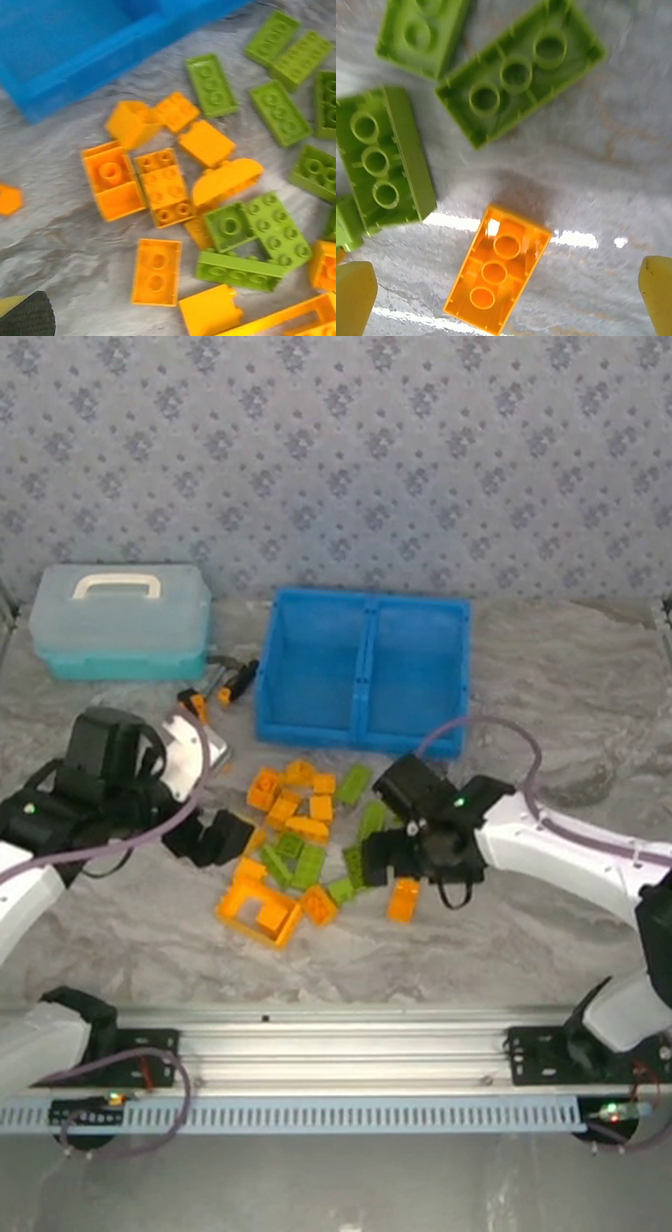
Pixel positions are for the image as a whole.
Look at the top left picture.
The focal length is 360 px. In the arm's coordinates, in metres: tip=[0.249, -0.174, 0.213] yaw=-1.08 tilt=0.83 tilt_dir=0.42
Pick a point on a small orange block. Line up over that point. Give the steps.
Small orange block: pixel (210, 312)
Where the gripper would land: (207, 324)
Error right in the image ≈ 0.003 m
Error up in the image ≈ 0.008 m
Image right, in the arm's axes = (cos(yaw), sin(yaw)) = (cos(-1.08), sin(-1.08)) = (0.471, -0.882)
Image up, in the arm's axes = (-sin(yaw), cos(yaw)) = (0.882, 0.471)
Move = error right × image right + error up × image up = 0.003 × (0.471, -0.882) + 0.008 × (0.882, 0.471) = (0.008, 0.001) m
New position = tip + move = (0.249, -0.174) + (0.008, 0.001) = (0.257, -0.173) m
Length of the move = √(0.008² + 0.001²) = 0.008 m
Lined up before the move (within 0.02 m)? 0.008 < 0.02, so yes
